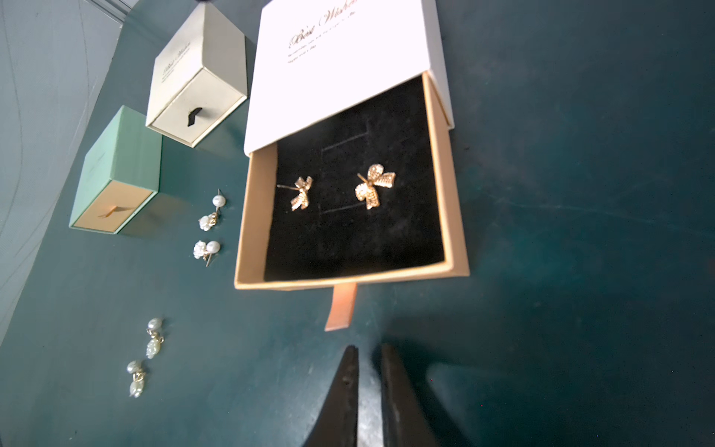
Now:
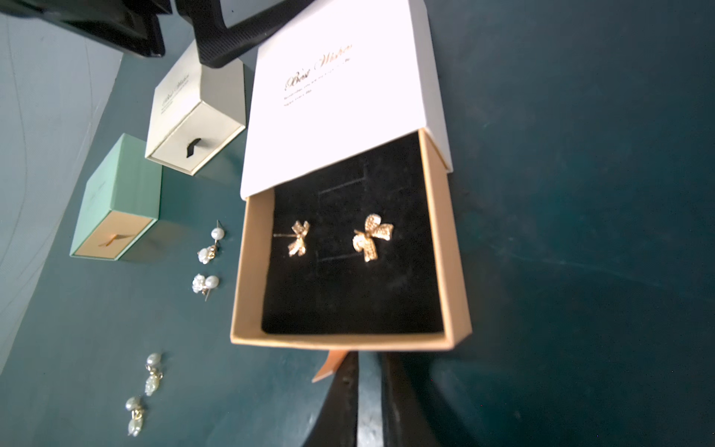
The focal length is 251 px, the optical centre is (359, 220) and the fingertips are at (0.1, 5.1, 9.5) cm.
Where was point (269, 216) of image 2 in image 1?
[272, 173]
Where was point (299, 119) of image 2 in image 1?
[304, 76]
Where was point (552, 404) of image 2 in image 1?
[544, 336]
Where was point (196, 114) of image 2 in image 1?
[198, 81]
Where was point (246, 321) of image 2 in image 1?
[250, 271]
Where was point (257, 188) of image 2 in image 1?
[260, 144]
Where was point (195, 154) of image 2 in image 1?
[196, 124]
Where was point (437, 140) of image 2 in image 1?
[440, 89]
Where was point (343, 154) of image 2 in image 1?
[348, 104]
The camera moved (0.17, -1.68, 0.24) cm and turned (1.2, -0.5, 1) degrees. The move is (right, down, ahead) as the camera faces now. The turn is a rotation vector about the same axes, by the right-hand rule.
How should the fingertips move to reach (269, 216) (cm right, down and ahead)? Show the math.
Same point in image 1: (272, 173)
Lens distortion: small, but non-square pixels can throw off triangulation
Estimated depth ≈ 12.7 cm
Right of the camera = (x - centre x) × depth / focal length = (269 - 359) × 12.7 / 251 = -4.6 cm
Down from the camera = (y - centre y) × depth / focal length = (216 - 220) × 12.7 / 251 = -0.2 cm
Offset = (right, down, depth) - fingertips = (-4.6, -0.2, 12.7) - (0.1, 5.1, 9.5) = (-4.7, -5.3, 3.2) cm
Between the fingers? no
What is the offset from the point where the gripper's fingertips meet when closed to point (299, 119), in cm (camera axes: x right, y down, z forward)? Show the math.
Same point in image 1: (304, 76)
Lens distortion: small
Without the rotation = (304, 76) rotated by (-1.2, 0.5, -1) degrees = (304, 84)
Parallax in y = 84 - 119 = -35 px
Pixels from centre = 84 - 220 = -136 px
Depth = (focal length × move down - pixels from centre × move ahead) / parallax = (251 × (-1.68) - (-136) × 0.24) / (-35) = (-421.68 - (-32.64)) / (-35) = -389.04 / (-35) = 11.1 cm
Right of the camera ≈ -2.7 cm
Down from the camera ≈ -4.2 cm
Offset = (right, down, depth) - fingertips = (-2.7, -4.2, 11.1) - (0.1, 5.1, 9.5) = (-2.8, -9.3, 1.6) cm
Between the fingers? no
